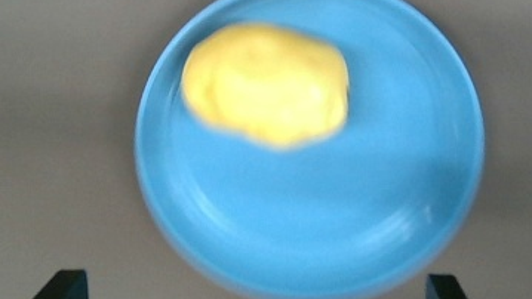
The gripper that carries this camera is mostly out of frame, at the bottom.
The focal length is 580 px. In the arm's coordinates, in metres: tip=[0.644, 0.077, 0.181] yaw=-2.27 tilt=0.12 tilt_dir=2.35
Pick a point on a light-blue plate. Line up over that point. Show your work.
Light-blue plate: at (331, 222)
Going straight down, the gripper lands at: (279, 132)
Error right in the picture ≈ 0.030 m
Error up in the picture ≈ -0.074 m
Picture right, in the arm's axes = (cos(yaw), sin(yaw)) = (cos(-2.27), sin(-2.27)) = (-0.644, -0.765)
Picture up, in the arm's axes = (-sin(yaw), cos(yaw)) = (0.765, -0.644)
Move = error right × picture right + error up × picture up = 0.030 × (-0.644, -0.765) + (-0.074) × (0.765, -0.644) = (-0.076, 0.025) m
Goal = tip + move = (0.644, 0.077) + (-0.076, 0.025) = (0.568, 0.102) m
Distance to move = √((-0.076)² + 0.025²) = 0.080 m
Lined up to begin with (within 0.02 m)? 0.080 ≥ 0.02, so no
